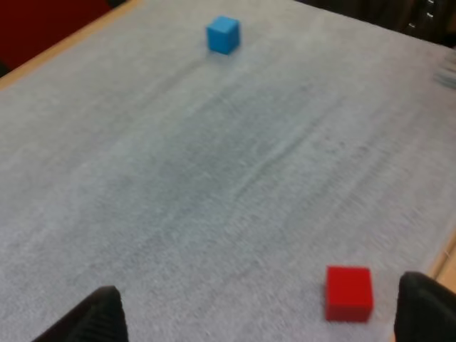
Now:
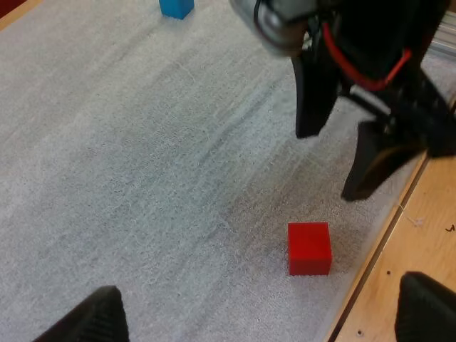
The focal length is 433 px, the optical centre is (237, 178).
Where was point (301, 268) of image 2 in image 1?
[339, 315]
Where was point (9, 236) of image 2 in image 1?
[40, 260]
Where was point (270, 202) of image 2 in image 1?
[307, 242]
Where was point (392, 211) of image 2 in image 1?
[438, 258]
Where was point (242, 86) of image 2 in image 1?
[283, 122]
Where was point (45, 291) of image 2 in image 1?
hidden
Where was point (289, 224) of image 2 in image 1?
[327, 266]
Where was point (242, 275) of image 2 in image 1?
[275, 319]
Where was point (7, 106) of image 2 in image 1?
[51, 132]
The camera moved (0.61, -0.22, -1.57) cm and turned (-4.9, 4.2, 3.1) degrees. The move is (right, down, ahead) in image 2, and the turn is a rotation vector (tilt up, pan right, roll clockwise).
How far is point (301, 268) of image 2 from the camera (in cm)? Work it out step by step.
Match in image 1: (339, 315)
Lens distortion: small
Without the rotation = (339, 315) rotated by (4.9, -4.2, -3.1) degrees = (310, 269)
Shift in x = 310 - 301 = 9 px, too small to triangulate
Estimated depth ≈ 43.1 cm
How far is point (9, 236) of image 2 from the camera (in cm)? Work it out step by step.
Match in image 1: (40, 260)
Lens distortion: small
Without the rotation = (40, 260) rotated by (4.9, -4.2, -3.1) degrees = (7, 236)
Shift in x = 7 - 9 = -2 px, too small to triangulate
Estimated depth ≈ 49.5 cm
